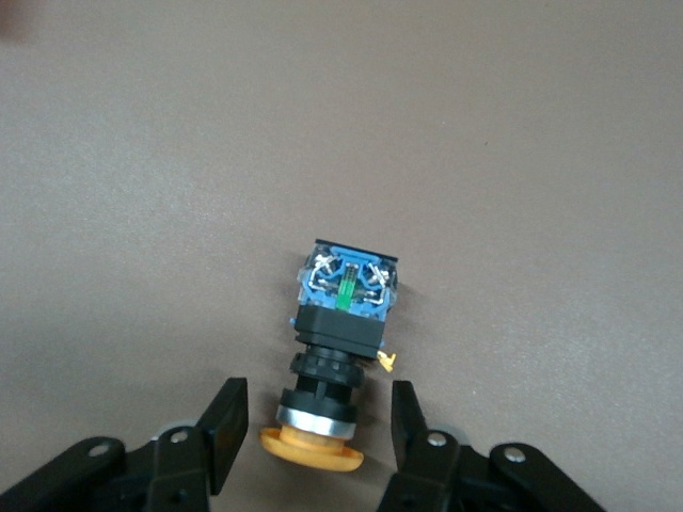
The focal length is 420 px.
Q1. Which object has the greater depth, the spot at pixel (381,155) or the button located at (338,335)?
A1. The spot at pixel (381,155)

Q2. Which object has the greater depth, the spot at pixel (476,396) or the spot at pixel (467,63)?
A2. The spot at pixel (467,63)

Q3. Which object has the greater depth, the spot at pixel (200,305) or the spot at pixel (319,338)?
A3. The spot at pixel (200,305)

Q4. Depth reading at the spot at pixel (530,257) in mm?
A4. Around 181 millimetres

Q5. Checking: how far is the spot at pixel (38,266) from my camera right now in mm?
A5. Around 183 millimetres

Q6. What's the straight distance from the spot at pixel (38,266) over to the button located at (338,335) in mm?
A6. Around 142 millimetres

